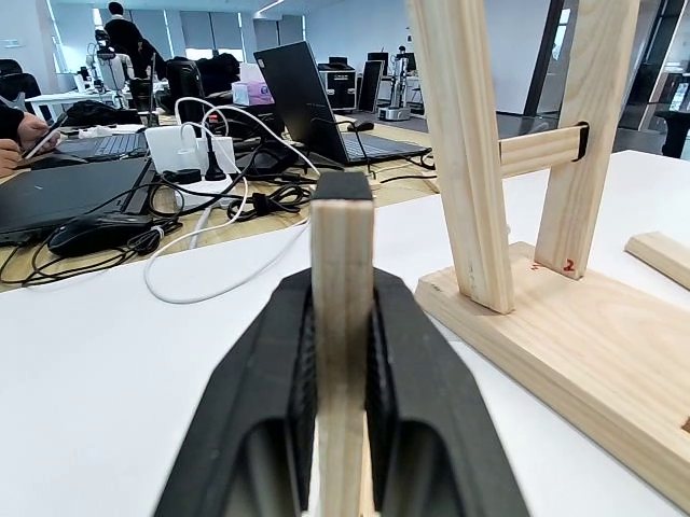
<question>please estimate depth for the laptop at (322, 101)
1. 66.7 cm
2. 384.7 cm
3. 119.6 cm
4. 214.5 cm</question>
<answer>1</answer>
<question>Hey, which is nearer the camera, the short crossbar at (341, 233) or point (135, 348)?
1. point (135, 348)
2. the short crossbar at (341, 233)</question>
<answer>2</answer>
<question>How far would I have to move to get from the laptop at (322, 101) to the short crossbar at (341, 233) in a straight line?
1. 68.4 cm
2. 35.0 cm</question>
<answer>1</answer>
<question>point (355, 455) further from lens than point (438, 291)
1. Yes
2. No</question>
<answer>2</answer>
<question>Which is further into the scene, point (54, 327) or point (432, 352)?
1. point (54, 327)
2. point (432, 352)</question>
<answer>1</answer>
<question>In terms of distance from the camera, does point (249, 184) exceed point (423, 17)?
1. No
2. Yes</question>
<answer>2</answer>
<question>Please give distance of point (135, 348) from point (355, 455).
1. 23.6 cm
2. 49.6 cm
3. 11.2 cm</question>
<answer>1</answer>
<question>How long would a straight line from point (423, 17) to point (432, 352) be?
1. 8.9 cm
2. 18.5 cm</question>
<answer>2</answer>
